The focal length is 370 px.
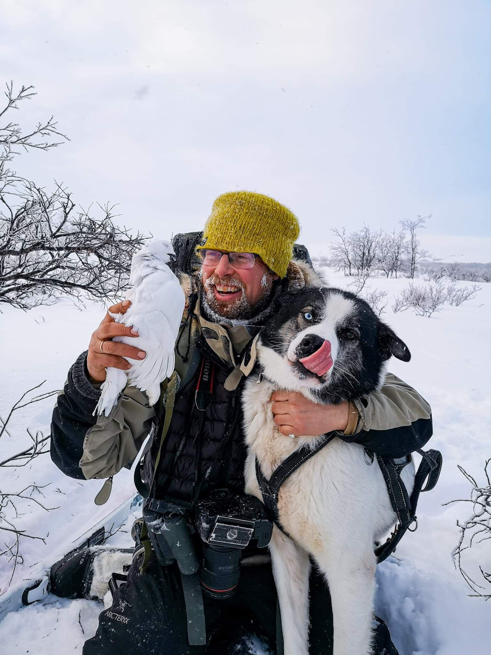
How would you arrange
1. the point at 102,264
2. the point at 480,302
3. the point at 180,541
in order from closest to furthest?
the point at 180,541 → the point at 102,264 → the point at 480,302

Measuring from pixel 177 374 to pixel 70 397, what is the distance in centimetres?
50

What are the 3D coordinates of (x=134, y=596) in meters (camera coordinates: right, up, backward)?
(-0.55, -1.32, -1.82)

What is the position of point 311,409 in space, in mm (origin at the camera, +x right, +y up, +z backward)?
(304, -378, -1714)

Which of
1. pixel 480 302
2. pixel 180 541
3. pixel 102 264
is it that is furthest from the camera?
pixel 480 302

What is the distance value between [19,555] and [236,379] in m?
2.05

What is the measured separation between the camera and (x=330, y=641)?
178 cm

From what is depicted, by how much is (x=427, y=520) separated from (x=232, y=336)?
2.19m

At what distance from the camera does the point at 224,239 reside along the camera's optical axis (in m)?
2.04

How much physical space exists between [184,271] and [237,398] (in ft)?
2.81

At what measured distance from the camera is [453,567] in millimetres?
2330

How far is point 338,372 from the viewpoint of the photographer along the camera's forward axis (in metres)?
1.75

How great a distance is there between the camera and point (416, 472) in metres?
2.03

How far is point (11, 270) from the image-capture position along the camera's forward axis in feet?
10.7

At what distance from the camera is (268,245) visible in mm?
2100

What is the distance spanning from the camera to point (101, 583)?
7.14 feet

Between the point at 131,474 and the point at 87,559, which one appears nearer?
the point at 87,559

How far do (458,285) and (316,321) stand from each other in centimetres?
2269

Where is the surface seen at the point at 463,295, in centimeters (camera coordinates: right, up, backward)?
(961, 141, -1628)

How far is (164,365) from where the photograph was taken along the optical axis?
129 cm

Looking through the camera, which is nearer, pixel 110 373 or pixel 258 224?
pixel 110 373

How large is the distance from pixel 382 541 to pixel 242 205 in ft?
7.45

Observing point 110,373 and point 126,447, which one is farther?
point 126,447
